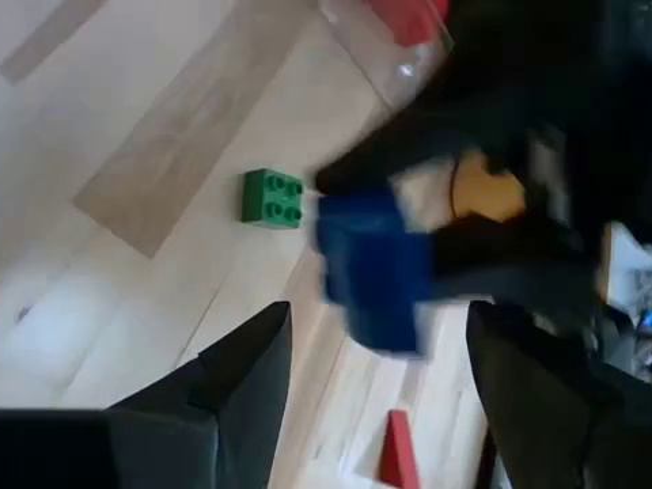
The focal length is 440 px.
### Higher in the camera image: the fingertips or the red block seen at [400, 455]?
the fingertips

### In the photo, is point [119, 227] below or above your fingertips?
above

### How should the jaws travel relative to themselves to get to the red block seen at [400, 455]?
4.5 centimetres right / 24.1 centimetres down / 19.2 centimetres forward

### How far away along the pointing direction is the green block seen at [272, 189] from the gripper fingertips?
16.3 centimetres

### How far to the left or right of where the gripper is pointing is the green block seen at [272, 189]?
4.7 centimetres left

